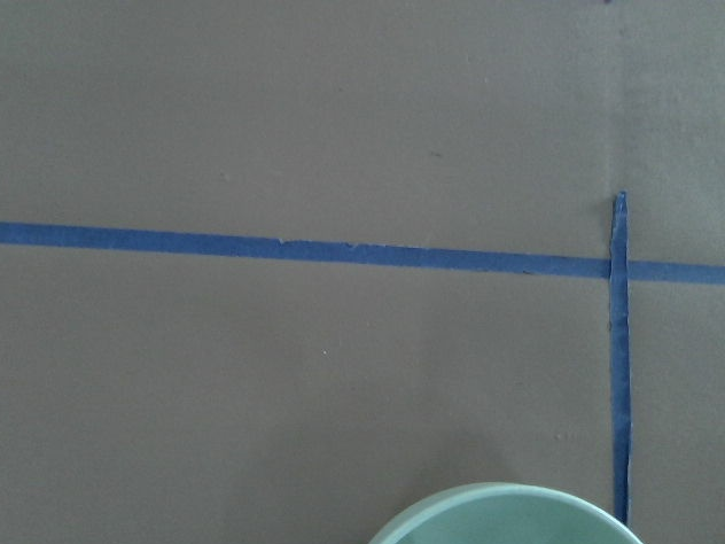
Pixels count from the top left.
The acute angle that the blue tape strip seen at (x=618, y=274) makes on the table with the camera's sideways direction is 87 degrees.
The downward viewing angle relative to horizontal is 80 degrees.
